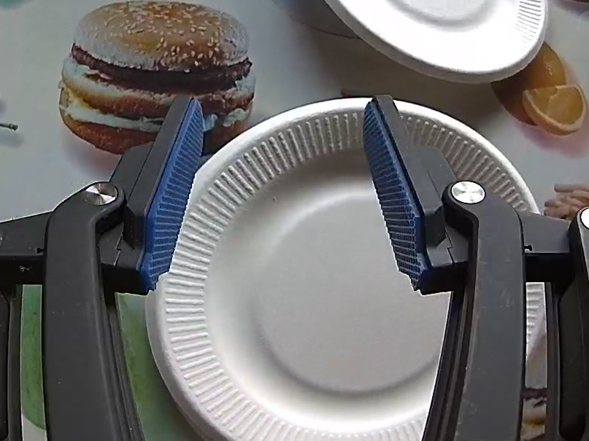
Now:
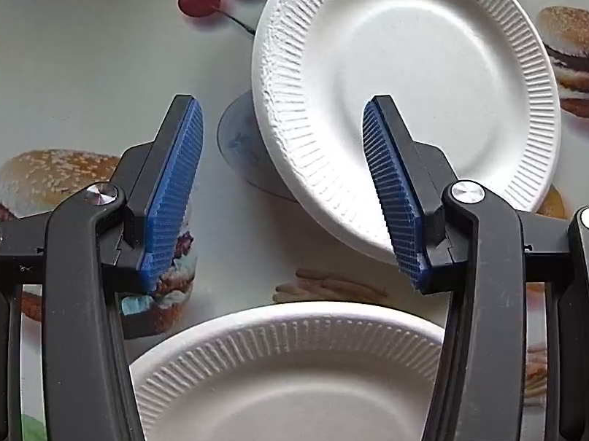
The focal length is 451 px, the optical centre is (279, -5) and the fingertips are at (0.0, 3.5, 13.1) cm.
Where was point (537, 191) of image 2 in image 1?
[531, 42]
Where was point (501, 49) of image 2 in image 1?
out of view
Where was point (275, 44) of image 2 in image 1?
out of view
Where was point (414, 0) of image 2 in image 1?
out of view
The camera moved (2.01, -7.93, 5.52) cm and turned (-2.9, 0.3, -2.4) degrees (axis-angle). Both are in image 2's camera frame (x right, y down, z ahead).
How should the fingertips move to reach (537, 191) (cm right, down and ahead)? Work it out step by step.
Same point in image 1: (531, 42)
Lens distortion: too large to triangulate
Depth by eye ~ 18.5 cm
Right of the camera ~ 13.1 cm
Down from the camera ~ 9.9 cm
Offset = (right, down, depth) - fingertips = (13.1, 9.9, 18.5) - (0.0, 3.5, 13.1) = (13.1, 6.4, 5.4) cm
Is that point where the fingertips would close? no
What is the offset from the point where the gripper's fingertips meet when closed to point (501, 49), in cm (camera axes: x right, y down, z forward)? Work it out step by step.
Same point in image 1: out of view, so can't triangulate
Depth by eye ~ 23.8 cm
Right of the camera ~ 12.9 cm
Down from the camera ~ 3.1 cm
Offset = (right, down, depth) - fingertips = (12.9, 3.1, 23.8) - (0.0, 3.5, 13.1) = (12.9, -0.4, 10.7) cm
Is that point where the fingertips would close? no
